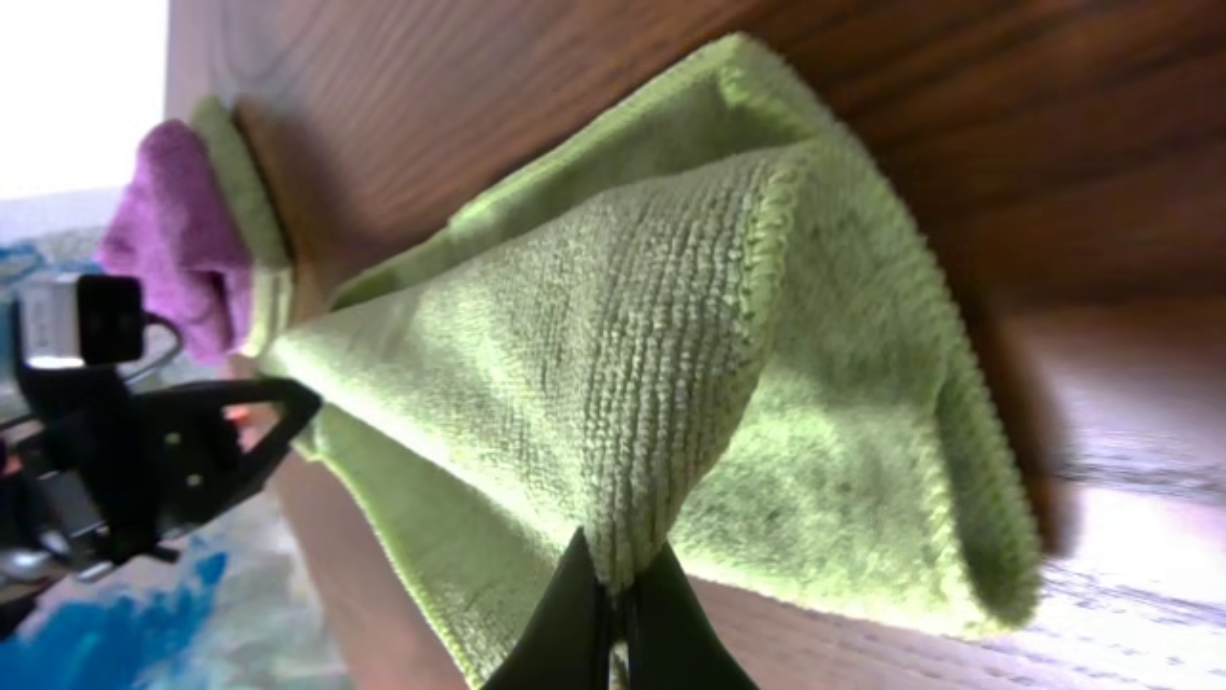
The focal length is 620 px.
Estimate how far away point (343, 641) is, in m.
0.851
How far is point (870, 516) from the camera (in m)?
0.105
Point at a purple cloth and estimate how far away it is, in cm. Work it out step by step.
Pixel: (173, 242)
Opposite edges: (136, 166), (218, 360)
Span in pixels = sqrt((218 - 136)**2 + (360 - 166)**2) = 211 px
Actual span ~ 14.1 cm
Depth = focal length * actual span / span in pixels = 620 * 14.1 / 211 = 41.4 cm
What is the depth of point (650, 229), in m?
0.096
